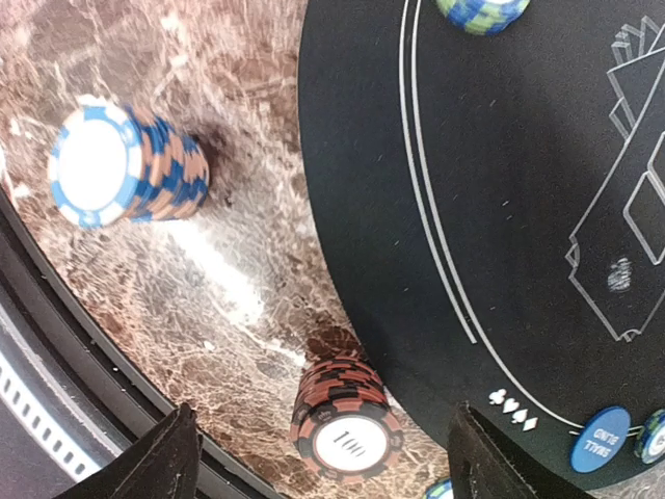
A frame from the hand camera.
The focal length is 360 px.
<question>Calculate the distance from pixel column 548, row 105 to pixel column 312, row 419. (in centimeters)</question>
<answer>I'd say 17.2 centimeters.</answer>
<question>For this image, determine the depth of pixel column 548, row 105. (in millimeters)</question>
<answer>Approximately 138 millimeters.</answer>
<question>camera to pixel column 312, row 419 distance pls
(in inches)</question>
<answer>The camera is 4.6 inches from pixel column 312, row 419.</answer>
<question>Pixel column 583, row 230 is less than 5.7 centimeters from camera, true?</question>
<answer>no</answer>
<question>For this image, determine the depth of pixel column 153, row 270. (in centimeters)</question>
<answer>I'd say 15.5 centimeters.</answer>
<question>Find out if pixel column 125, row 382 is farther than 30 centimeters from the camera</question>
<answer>no</answer>
